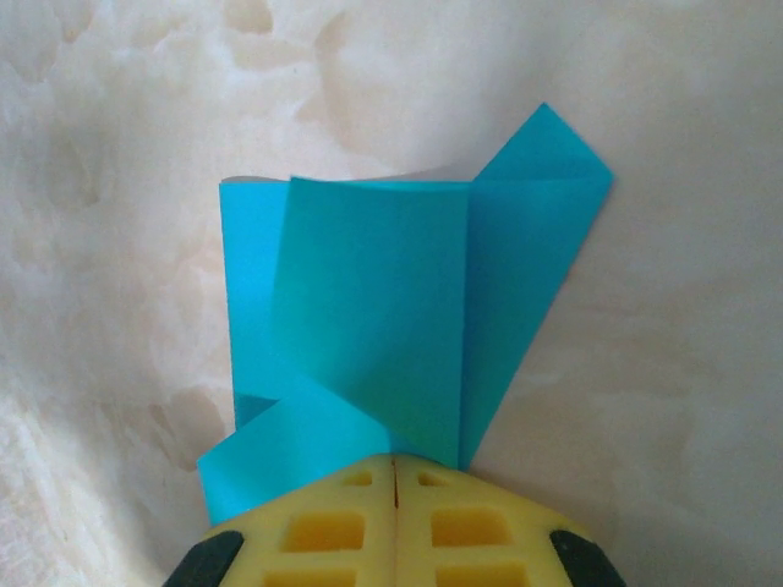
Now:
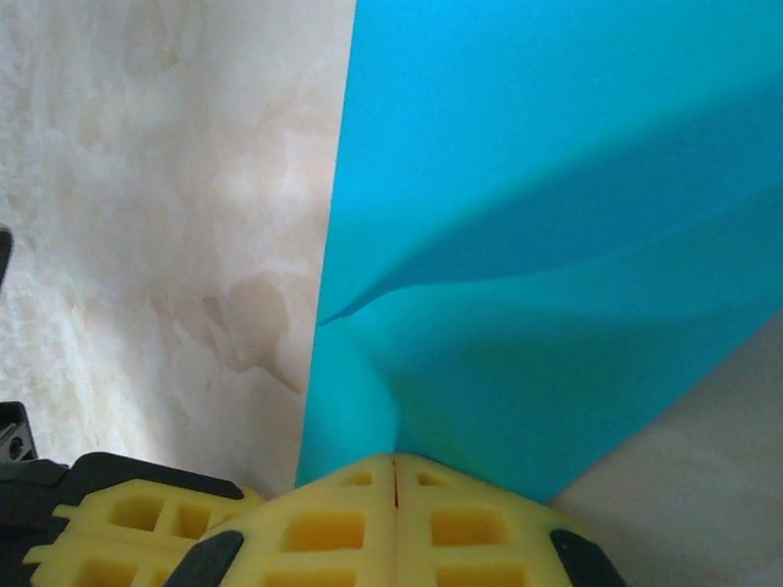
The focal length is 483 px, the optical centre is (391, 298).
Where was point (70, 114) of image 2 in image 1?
[2, 233]
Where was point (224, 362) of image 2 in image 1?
[175, 463]
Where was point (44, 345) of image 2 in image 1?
[0, 446]
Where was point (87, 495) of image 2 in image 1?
out of view
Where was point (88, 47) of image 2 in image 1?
[13, 177]
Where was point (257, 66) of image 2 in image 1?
[167, 213]
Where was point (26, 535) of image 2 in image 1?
out of view
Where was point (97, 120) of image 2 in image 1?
[29, 242]
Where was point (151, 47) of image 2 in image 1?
[72, 184]
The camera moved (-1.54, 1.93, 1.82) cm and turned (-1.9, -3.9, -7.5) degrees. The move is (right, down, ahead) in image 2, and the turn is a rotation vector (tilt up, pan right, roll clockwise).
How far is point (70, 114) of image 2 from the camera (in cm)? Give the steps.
In image 1: (2, 233)
Lens distortion: small
Corrected for the turn = (2, 233) rotated by (1.9, 3.9, 7.5) degrees = (63, 174)
Parallax in y = 174 − 114 = 60 px
Pixels from centre = 174 − 298 = -124 px
Depth = (focal length × move down − pixels from centre × move ahead) / parallax = (483 × 1.93 − (-124) × 1.82) / 60 = (932.19 − (-225.68)) / 60 = 1157.87 / 60 = 19.3 cm
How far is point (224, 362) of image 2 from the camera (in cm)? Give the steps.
In image 1: (175, 463)
Lens distortion: small
Corrected for the turn = (175, 463) rotated by (1.9, 3.9, 7.5) degrees = (197, 415)
Parallax in y = 415 − 362 = 53 px
Pixels from centre = 415 − 298 = 117 px
Depth = (focal length × move down − pixels from centre × move ahead) / parallax = (483 × 1.93 − 117 × 1.82) / 53 = (932.19 − 212.94) / 53 = 719.25 / 53 = 13.6 cm
